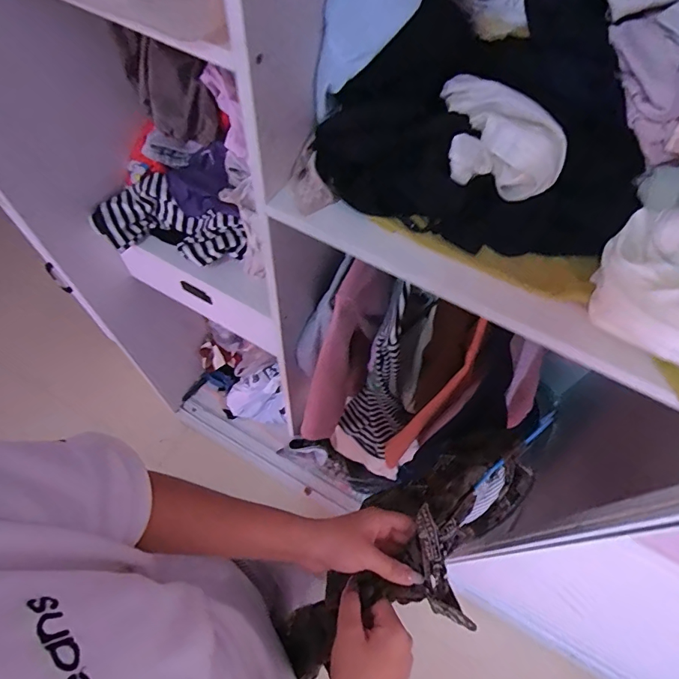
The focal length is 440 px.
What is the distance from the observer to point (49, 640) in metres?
0.22

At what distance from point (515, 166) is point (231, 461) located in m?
1.30

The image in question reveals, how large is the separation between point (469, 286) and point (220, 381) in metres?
1.21

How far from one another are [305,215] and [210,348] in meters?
1.00

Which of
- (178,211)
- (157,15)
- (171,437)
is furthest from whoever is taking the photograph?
(171,437)

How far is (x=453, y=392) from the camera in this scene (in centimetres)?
78.7

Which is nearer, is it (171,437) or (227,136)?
(227,136)

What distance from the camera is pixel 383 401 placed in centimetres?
98.4

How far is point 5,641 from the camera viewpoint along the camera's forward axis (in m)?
0.21

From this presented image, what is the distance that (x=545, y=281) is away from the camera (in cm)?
46.5

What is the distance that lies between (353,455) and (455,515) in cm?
84.4

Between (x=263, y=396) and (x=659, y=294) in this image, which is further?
(x=263, y=396)

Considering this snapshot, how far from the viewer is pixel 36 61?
1.529 feet

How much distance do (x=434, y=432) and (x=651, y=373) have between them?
1.582 ft

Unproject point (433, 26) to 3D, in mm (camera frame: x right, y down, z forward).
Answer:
(93, -311, 433)

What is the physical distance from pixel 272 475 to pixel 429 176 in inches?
46.70

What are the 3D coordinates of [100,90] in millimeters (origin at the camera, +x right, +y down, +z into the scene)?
(-348, -362, 634)

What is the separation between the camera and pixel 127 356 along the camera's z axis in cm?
161.7

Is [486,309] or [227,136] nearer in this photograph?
[486,309]

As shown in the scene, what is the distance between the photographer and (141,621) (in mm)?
267

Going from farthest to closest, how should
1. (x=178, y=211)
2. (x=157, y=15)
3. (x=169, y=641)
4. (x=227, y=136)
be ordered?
1. (x=178, y=211)
2. (x=227, y=136)
3. (x=157, y=15)
4. (x=169, y=641)

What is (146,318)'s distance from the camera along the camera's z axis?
1532mm

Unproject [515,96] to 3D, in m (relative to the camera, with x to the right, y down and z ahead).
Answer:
(0.181, -0.249, 0.446)
